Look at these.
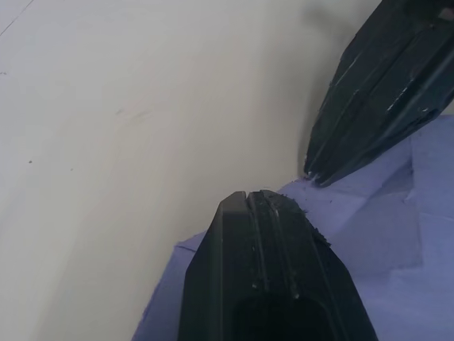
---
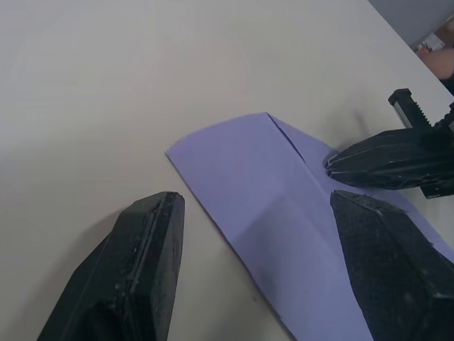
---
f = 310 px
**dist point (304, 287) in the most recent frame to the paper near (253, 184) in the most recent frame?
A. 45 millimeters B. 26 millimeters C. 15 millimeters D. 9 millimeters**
A

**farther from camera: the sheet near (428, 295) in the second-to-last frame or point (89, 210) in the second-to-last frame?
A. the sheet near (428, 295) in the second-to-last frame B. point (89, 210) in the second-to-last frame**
B

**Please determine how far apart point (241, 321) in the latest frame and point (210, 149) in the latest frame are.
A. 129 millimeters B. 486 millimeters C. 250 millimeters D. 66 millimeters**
D

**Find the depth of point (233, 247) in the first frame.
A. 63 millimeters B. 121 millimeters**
A

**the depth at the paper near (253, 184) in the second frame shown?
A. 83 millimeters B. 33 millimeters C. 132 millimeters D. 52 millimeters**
C

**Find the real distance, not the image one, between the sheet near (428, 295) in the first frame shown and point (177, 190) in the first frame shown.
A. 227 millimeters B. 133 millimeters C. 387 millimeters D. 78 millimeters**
D

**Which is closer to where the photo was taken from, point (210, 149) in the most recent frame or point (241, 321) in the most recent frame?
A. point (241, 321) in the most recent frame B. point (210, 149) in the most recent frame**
A

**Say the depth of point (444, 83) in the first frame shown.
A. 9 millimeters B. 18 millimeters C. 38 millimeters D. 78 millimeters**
D

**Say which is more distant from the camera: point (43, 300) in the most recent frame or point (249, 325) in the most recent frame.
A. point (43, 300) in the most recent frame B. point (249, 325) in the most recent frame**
B

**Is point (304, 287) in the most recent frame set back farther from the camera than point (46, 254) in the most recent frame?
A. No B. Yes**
B

